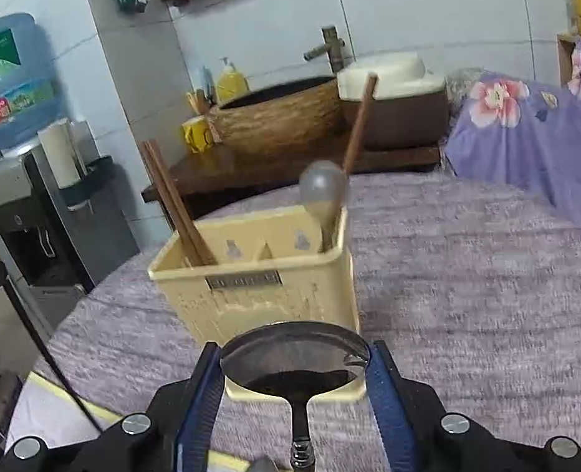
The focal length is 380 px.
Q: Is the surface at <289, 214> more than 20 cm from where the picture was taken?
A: yes
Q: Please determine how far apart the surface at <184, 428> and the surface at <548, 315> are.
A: approx. 36.0 cm
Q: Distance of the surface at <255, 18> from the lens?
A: approx. 113.0 cm
